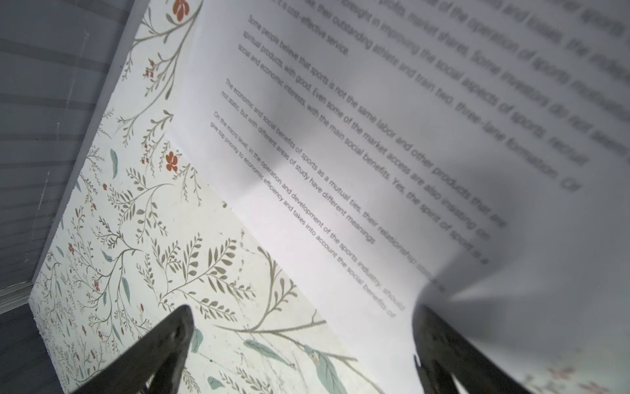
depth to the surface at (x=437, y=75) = 0.08 m
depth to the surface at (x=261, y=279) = 0.14 m
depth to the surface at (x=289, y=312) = 0.13 m
